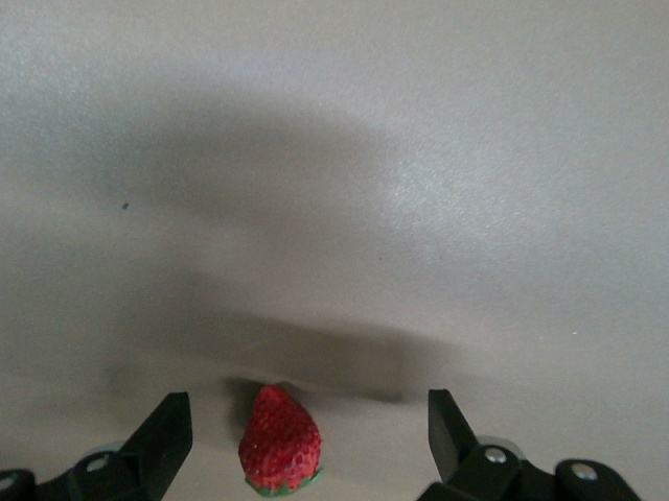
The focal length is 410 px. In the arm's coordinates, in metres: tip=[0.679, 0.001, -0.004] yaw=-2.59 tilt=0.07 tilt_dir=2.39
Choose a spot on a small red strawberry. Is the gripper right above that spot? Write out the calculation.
Small red strawberry: pixel (279, 446)
Where the gripper would land: (310, 399)
Gap right in the picture ≈ -0.010 m
Gap up in the picture ≈ -0.007 m
Picture right, in the arm's axes = (cos(yaw), sin(yaw)) = (cos(-2.59), sin(-2.59)) = (-0.852, -0.524)
Picture up, in the arm's axes = (-sin(yaw), cos(yaw)) = (0.524, -0.852)
Move = gap right × picture right + gap up × picture up = -0.010 × (-0.852, -0.524) + (-0.007) × (0.524, -0.852) = (0.005, 0.011) m
Goal = tip + move = (0.679, 0.001) + (0.005, 0.011) = (0.684, 0.012) m
Distance to move = √(0.005² + 0.011²) = 0.012 m
Lined up (within 0.02 m)? 0.012 < 0.02, so yes
